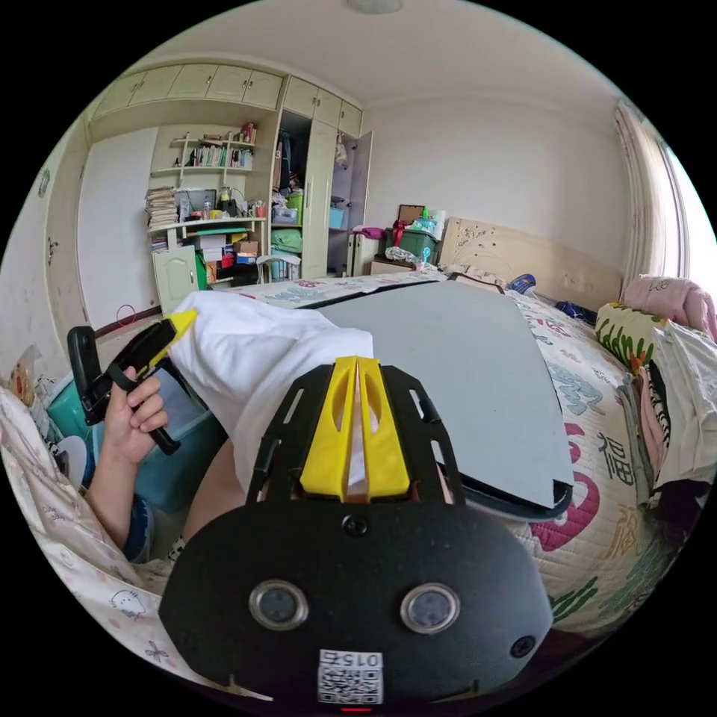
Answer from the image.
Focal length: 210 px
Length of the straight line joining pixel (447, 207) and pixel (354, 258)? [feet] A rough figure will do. 6 feet
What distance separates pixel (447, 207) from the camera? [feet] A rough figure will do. 8 feet
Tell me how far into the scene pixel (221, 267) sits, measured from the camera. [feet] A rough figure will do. 9 feet
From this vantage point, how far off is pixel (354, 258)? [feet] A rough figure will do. 10 feet
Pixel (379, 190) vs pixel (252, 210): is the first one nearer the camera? No
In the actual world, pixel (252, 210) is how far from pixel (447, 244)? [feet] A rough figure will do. 10 feet
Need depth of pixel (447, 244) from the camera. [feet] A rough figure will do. 9 feet
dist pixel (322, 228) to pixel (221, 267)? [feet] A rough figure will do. 6 feet
